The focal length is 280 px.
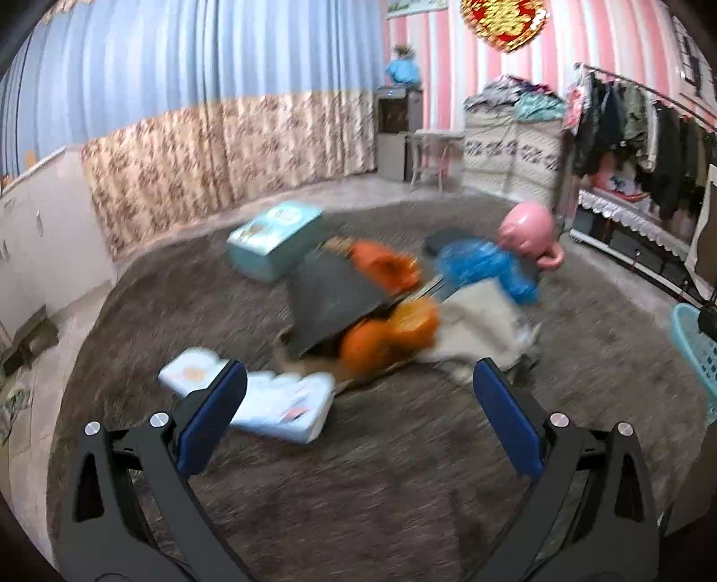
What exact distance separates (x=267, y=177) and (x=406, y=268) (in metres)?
2.372

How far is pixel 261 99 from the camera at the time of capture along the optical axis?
184.2 centimetres

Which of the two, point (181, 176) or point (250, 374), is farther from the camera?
point (181, 176)

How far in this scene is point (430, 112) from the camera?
2.372 metres

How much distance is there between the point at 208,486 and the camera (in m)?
0.124

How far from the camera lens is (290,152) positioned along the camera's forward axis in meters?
2.294

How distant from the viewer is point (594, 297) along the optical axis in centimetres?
26.4

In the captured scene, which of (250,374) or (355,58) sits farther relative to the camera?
(355,58)

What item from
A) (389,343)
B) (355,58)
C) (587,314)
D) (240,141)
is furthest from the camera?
(355,58)

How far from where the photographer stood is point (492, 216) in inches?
17.26

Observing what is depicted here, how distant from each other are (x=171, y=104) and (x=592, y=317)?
243.6 centimetres

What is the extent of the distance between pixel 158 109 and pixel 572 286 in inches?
94.56

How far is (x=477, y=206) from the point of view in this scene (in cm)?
47.4

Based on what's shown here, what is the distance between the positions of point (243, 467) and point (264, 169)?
2489 mm

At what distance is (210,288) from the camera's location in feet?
0.984

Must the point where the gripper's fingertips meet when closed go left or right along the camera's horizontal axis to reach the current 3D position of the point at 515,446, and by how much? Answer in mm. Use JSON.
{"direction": "right", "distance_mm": 50}

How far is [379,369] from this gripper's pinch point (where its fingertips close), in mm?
80

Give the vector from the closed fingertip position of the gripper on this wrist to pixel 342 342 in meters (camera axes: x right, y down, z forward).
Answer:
(-0.011, 0.006, 0.067)

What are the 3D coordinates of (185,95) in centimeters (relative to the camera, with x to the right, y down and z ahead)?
(-129.5, -142.6, 140.5)

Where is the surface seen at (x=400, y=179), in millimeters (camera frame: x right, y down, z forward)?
(433, -1083, 2682)

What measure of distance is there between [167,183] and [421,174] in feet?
7.676

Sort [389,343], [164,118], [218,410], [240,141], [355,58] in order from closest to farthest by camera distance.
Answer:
1. [218,410]
2. [389,343]
3. [164,118]
4. [240,141]
5. [355,58]

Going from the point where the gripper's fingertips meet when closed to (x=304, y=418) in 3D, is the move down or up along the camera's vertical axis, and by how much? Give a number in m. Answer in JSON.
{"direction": "down", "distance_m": 0.042}

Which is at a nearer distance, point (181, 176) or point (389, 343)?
point (389, 343)

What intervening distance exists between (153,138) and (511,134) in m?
2.608

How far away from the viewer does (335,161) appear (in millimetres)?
2641

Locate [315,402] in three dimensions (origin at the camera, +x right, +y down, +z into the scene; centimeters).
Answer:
(-2.6, 7.1, 15.5)
